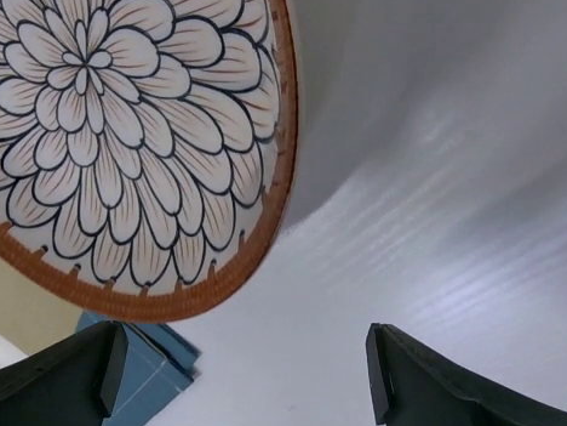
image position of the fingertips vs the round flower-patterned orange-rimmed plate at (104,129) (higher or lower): lower
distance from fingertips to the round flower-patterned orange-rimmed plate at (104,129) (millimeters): 115
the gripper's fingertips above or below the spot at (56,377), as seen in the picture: above
